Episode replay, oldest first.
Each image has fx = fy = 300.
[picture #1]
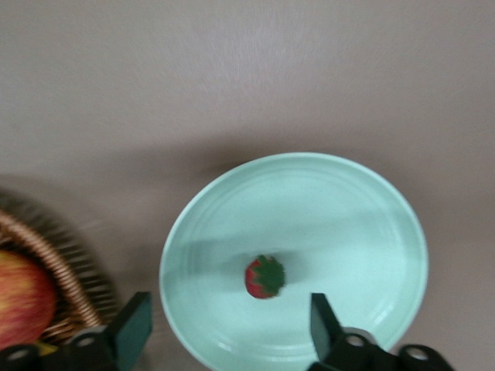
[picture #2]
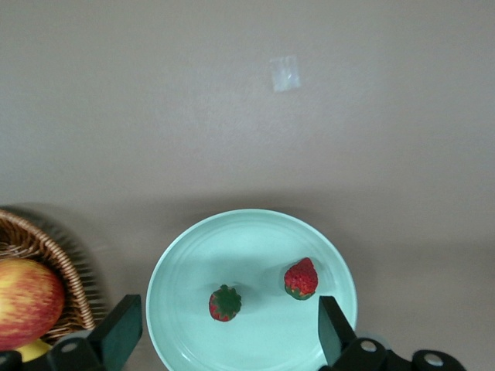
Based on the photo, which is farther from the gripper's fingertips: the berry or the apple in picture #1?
apple
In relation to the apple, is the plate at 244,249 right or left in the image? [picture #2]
right
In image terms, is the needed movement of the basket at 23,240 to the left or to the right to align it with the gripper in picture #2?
right
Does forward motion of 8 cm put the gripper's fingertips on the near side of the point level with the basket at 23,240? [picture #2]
yep
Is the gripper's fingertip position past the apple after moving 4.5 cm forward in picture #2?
nope
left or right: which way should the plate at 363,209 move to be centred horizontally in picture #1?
left
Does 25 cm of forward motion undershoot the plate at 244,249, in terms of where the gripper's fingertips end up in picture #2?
nope
